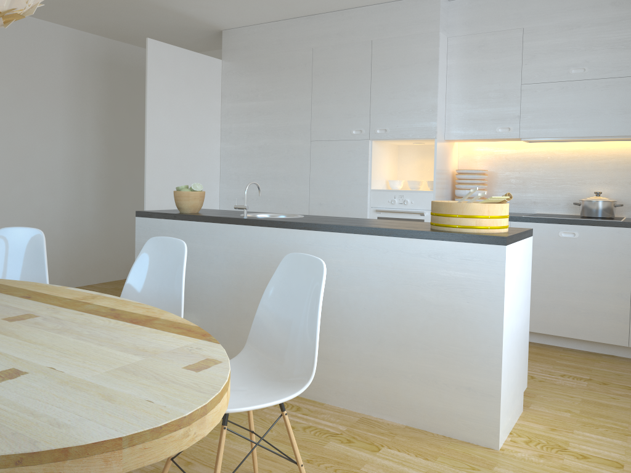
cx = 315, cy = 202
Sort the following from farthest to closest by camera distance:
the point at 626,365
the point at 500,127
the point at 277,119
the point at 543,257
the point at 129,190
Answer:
the point at 129,190
the point at 277,119
the point at 500,127
the point at 543,257
the point at 626,365

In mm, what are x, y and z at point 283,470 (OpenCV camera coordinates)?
(-128, 1085, 2201)

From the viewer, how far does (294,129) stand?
16.8 ft

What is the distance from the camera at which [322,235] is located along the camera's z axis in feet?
9.43

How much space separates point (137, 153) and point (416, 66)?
3.53m

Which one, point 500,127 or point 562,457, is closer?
point 562,457

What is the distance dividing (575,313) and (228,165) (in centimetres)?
342

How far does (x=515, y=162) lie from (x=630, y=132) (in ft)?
3.15

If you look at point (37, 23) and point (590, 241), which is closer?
point (590, 241)

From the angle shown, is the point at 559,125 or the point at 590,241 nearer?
the point at 590,241

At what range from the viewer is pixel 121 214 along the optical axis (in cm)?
624

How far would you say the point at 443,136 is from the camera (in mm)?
4536

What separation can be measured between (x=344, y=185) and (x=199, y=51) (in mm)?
2863

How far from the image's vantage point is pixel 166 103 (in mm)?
4973

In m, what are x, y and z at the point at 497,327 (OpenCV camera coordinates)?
(0.80, 0.55, 2.40)

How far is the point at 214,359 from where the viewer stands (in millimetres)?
1333

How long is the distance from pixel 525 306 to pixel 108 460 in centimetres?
237

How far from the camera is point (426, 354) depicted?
2.58 m

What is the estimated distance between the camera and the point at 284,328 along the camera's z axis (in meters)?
2.02

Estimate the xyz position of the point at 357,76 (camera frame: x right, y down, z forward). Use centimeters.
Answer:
(37, -110, 476)

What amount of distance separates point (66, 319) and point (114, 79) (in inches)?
195

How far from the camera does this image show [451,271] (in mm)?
2508

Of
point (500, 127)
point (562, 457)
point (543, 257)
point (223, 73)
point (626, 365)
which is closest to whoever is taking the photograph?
point (562, 457)
